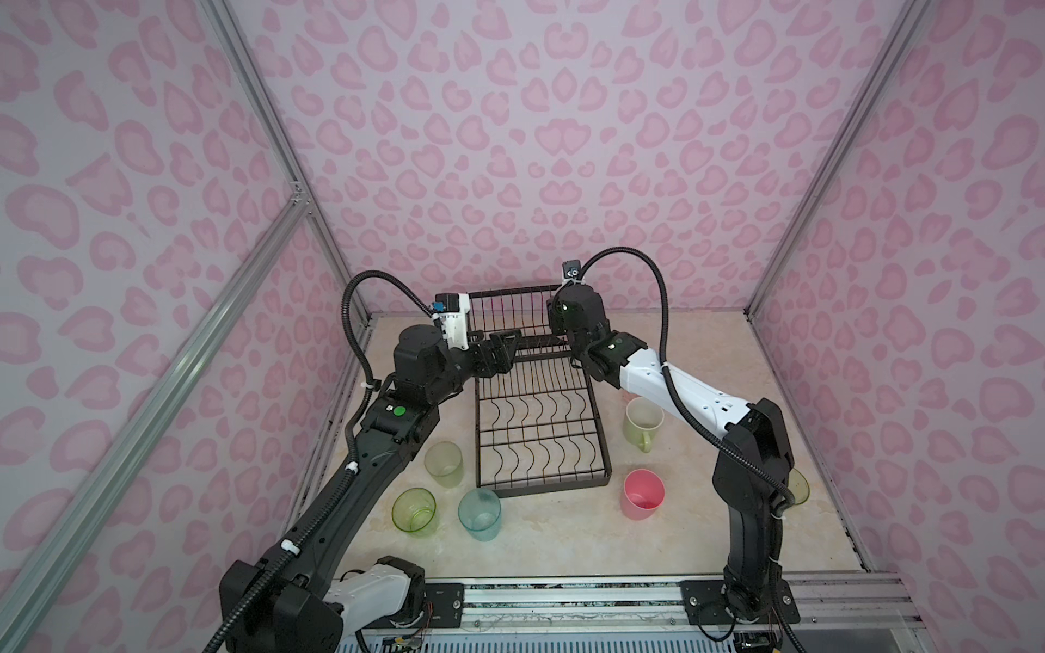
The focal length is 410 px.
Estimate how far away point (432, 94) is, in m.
0.824
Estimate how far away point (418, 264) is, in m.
1.132
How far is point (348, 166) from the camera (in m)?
0.922
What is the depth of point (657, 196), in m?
0.987
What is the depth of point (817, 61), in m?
0.780
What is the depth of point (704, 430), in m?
0.477
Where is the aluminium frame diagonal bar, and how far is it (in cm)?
(295, 211), 88.6 cm
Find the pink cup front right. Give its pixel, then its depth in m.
(643, 492), 0.859 m
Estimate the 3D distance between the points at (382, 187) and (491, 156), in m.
0.271
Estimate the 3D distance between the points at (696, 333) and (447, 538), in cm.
86.1
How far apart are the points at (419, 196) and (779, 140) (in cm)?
82.0
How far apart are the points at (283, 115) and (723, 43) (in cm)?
87.9
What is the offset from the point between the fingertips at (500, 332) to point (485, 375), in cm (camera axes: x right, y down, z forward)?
-1.6, 7.2, -8.2
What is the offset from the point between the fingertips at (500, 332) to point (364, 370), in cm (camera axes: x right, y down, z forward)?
-18.1, 6.0, -15.5
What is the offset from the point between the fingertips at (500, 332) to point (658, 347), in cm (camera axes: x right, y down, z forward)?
25.1, 2.8, -12.2
